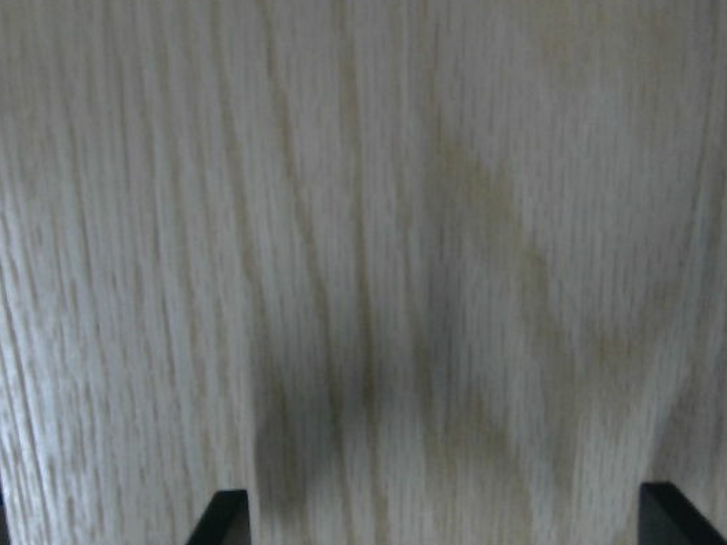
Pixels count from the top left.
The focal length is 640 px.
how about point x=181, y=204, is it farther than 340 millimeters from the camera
Nope.
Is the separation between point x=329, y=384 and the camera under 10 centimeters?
Nope.
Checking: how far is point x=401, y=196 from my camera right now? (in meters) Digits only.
0.153
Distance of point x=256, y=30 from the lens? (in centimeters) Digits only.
14.8
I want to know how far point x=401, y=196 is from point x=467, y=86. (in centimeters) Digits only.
3.0
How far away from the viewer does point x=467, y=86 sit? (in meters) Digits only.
0.149
